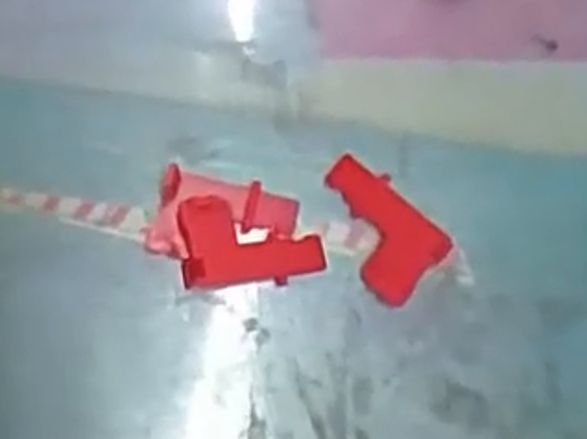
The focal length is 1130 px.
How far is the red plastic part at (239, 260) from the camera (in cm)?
29.6
